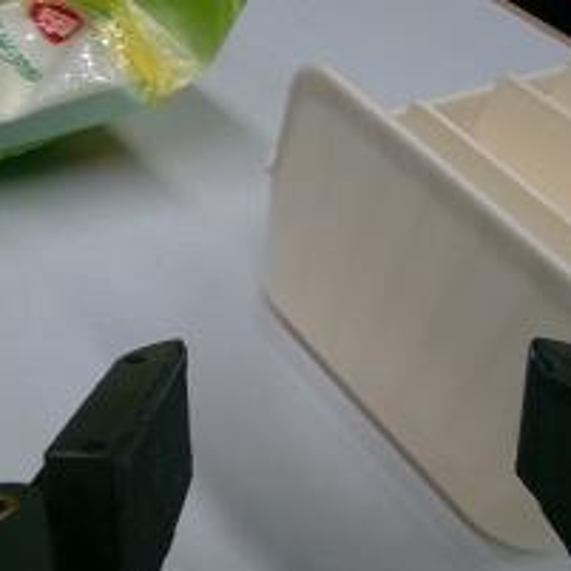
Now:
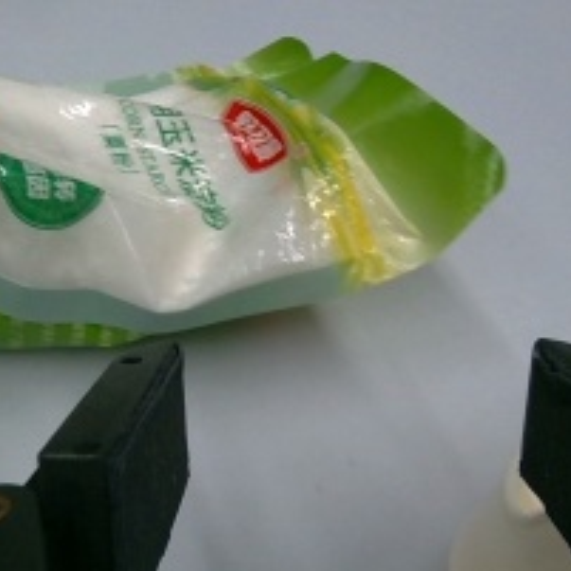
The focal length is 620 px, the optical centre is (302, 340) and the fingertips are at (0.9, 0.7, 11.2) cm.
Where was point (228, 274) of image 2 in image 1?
[43, 92]
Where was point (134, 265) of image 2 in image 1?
out of view
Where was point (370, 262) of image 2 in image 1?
[162, 83]
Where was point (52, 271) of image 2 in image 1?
out of view
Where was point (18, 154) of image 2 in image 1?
out of view
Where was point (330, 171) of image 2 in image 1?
[116, 18]
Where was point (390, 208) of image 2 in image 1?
[168, 39]
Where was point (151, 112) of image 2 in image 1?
out of view
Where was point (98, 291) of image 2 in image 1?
out of view
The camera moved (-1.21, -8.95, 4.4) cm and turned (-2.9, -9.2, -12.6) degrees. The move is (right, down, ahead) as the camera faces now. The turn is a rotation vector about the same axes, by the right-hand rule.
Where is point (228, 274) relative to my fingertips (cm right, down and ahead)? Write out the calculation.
Same point in image 1: (43, 92)
Lens distortion: small
Without the rotation = (43, 92) rotated by (2.9, 9.2, 12.6) degrees = (209, 28)
Disparity in y = 28 - 274 = -246 px
Pixels from centre = 28 - 340 = -312 px
Depth = (focal length * move down - pixels from centre * move ahead) / disparity = (620 * (-8.95) - (-312) * 4.4) / (-246) = (-5549 - (-1372.8)) / (-246) = -4176.2 / (-246) = 17.0 cm
Right of the camera = (x - centre x) * depth / focal length = (228 - 302) * 17.0 / 620 = -2.0 cm
Down from the camera = (y - centre y) * depth / focal length = (274 - 340) * 17.0 / 620 = -1.8 cm
Offset = (right, down, depth) - fingertips = (-2.0, -1.8, 17.0) - (0.9, 0.7, 11.2) = (-2.9, -2.5, 5.8) cm
Would the fingertips close on that exact spot? no
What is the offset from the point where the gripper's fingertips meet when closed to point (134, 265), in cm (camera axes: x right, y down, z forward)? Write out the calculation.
Same point in image 1: out of view, so can't triangulate
Estimated depth ~ 16.0 cm
Right of the camera = (x - centre x) * depth / focal length = (134 - 302) * 16.0 / 620 = -4.3 cm
Down from the camera = (y - centre y) * depth / focal length = (265 - 340) * 16.0 / 620 = -1.9 cm
Offset = (right, down, depth) - fingertips = (-4.3, -1.9, 16.0) - (0.9, 0.7, 11.2) = (-5.2, -2.6, 4.8) cm
Would the fingertips close on that exact spot? no
